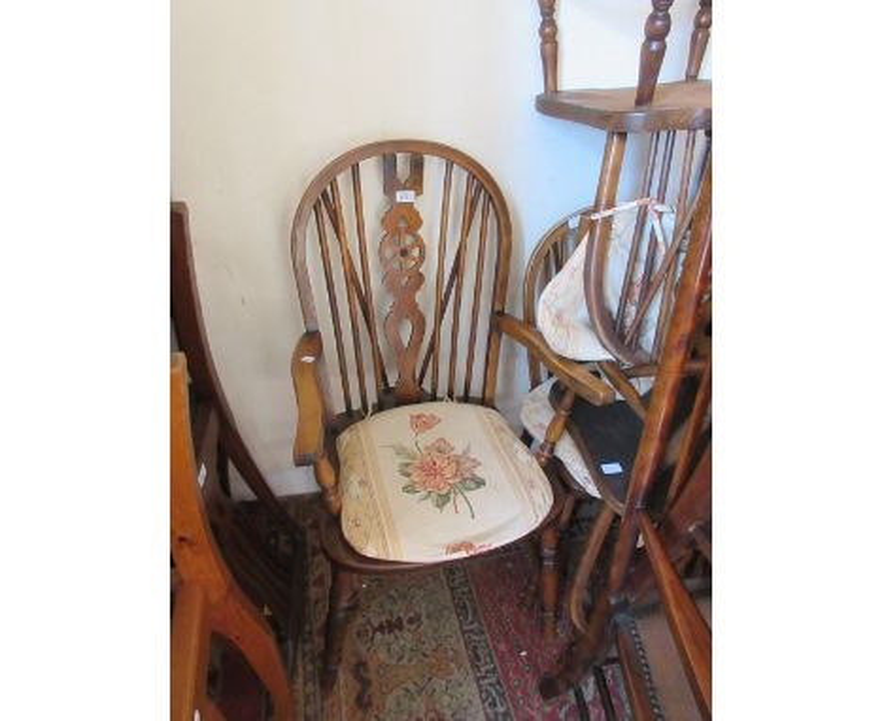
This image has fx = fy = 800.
Estimate the real-world distance between the chair back panel at (x=403, y=274) and the floral seat cushion at (x=437, y=484). Reply in plain English. Approximately 0.4 m.
Measure the width of the floral seat cushion at (x=437, y=484) from the image. Reply in plain English. Around 0.4 m, I'd say.
What's the chair back panel at (x=403, y=274)'s width? Reply in plain English. Just about 0.4 m.
Compute the depth of the floral seat cushion at (x=437, y=484) in camera coordinates. Reply in plain English. About 1.5 m from the camera.
Quick one: is the chair leg foot at (x=337, y=623) under 0.084 m wide? (yes/no) Yes
